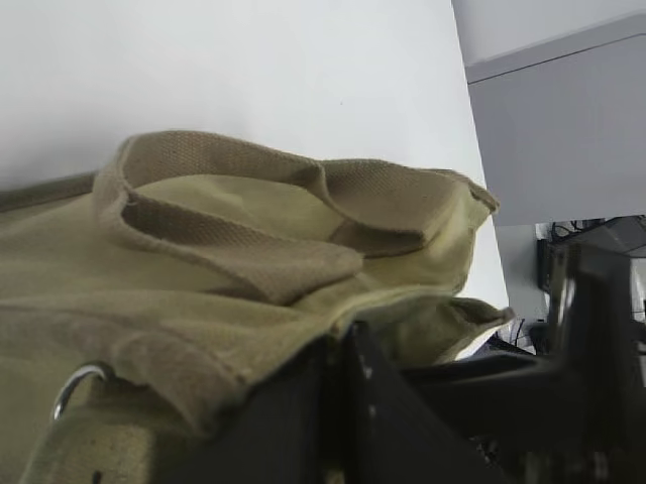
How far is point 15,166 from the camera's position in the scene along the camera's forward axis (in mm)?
199

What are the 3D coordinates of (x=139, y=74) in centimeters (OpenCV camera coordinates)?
(-8.9, -7.4, 23.9)

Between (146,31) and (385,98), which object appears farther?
(385,98)

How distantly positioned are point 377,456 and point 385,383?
0.021 m

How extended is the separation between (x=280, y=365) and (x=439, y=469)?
3.5 centimetres

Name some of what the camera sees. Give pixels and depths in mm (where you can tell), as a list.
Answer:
- grey cabinet [555, 132]: 677 mm
- metal ring [72, 385]

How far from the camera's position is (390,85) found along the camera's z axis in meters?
0.439

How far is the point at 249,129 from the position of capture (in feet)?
0.970

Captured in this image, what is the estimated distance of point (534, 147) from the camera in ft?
2.306

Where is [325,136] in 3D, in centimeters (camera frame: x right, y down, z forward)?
(0.0, -6.5, 35.7)

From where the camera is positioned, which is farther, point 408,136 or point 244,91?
point 408,136

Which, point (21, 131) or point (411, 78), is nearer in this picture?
point (21, 131)

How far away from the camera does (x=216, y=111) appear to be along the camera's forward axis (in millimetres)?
275

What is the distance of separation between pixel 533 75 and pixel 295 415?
0.680 metres

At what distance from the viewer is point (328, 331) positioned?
4.07 inches

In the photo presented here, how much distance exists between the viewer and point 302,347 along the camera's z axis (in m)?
0.098

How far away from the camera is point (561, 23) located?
1.832ft

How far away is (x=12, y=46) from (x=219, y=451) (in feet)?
0.654
